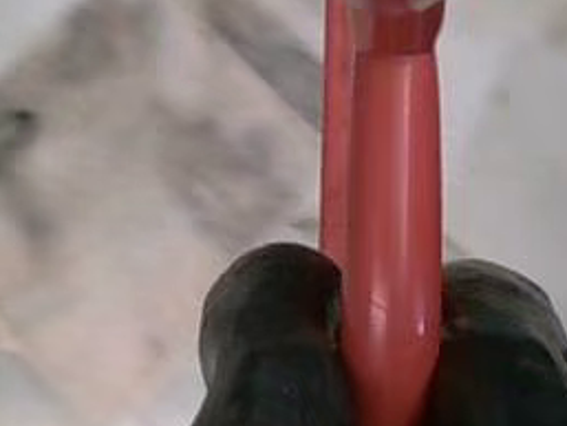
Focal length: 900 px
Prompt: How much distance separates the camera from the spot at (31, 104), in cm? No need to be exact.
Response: Around 86 cm.

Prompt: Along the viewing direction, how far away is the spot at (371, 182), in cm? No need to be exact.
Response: Around 8 cm.

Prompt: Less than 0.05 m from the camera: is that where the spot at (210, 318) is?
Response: Nope.

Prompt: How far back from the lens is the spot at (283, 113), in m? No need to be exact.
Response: Around 0.86 m.

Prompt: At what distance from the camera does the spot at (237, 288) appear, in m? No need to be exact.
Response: Around 0.09 m.

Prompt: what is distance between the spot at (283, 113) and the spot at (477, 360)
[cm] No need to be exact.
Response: Around 80 cm.

